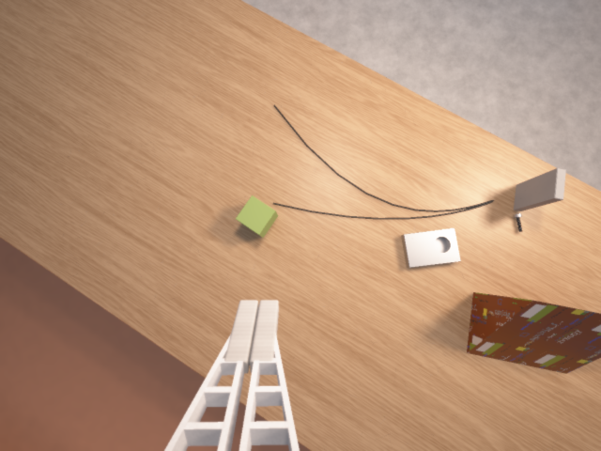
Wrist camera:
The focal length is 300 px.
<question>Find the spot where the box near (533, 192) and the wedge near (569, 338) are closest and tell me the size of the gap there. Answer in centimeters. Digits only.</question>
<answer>15</answer>
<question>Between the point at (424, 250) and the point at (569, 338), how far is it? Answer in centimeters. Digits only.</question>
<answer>21</answer>
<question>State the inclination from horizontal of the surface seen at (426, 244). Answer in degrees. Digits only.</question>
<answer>0</answer>
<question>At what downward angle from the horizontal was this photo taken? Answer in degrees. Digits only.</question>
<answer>81</answer>
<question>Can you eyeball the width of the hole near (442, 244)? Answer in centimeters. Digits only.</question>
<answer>3</answer>
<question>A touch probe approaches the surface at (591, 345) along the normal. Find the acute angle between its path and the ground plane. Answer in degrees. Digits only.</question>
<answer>37</answer>
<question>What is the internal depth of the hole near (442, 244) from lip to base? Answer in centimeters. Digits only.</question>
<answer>1</answer>
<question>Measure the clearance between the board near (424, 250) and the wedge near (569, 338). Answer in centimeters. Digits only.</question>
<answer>5</answer>
